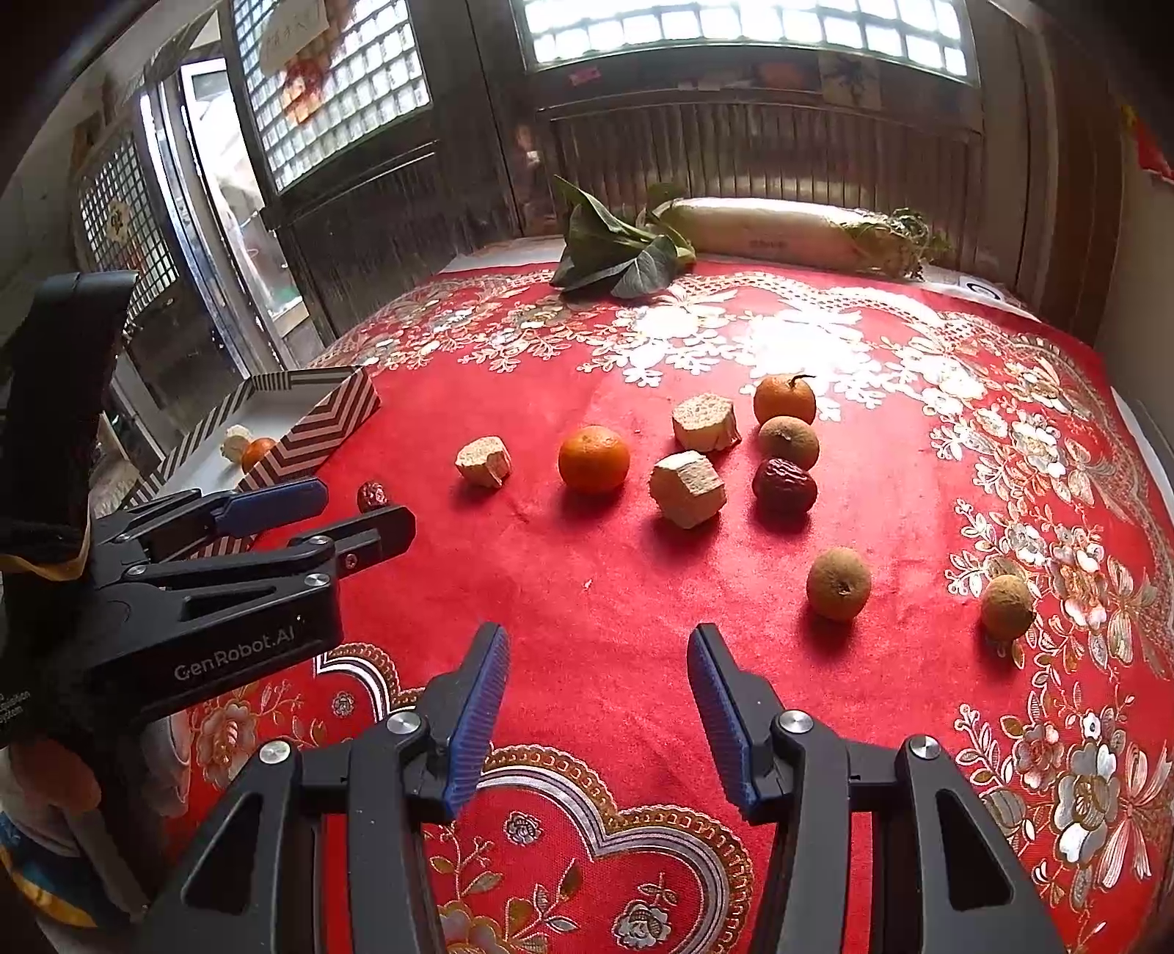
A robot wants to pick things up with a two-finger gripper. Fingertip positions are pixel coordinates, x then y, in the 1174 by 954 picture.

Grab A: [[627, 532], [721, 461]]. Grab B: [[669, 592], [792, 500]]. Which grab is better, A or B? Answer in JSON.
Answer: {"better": "A", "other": "misses"}

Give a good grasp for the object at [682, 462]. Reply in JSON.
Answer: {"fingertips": [[620, 543], [741, 464]]}

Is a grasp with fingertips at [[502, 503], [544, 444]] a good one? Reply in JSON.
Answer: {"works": false, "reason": "misses"}

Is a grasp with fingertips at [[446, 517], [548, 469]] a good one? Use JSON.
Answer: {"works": false, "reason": "misses"}

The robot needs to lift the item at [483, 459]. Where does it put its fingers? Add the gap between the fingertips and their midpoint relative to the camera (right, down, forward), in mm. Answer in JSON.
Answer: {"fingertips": [[443, 486], [527, 448]], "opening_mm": 47, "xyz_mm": [-54, -28, 227]}

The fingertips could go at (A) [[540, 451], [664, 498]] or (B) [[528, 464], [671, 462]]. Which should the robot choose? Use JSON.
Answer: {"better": "B", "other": "blocked"}

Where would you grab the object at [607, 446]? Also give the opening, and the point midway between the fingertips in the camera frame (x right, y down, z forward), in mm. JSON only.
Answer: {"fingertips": [[548, 523], [636, 430]], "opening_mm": 69, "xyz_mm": [2, -22, 206]}

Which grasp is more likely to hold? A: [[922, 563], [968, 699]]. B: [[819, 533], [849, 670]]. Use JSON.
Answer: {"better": "B", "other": "misses"}

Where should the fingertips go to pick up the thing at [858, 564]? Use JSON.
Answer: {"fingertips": [[779, 567], [886, 622]]}

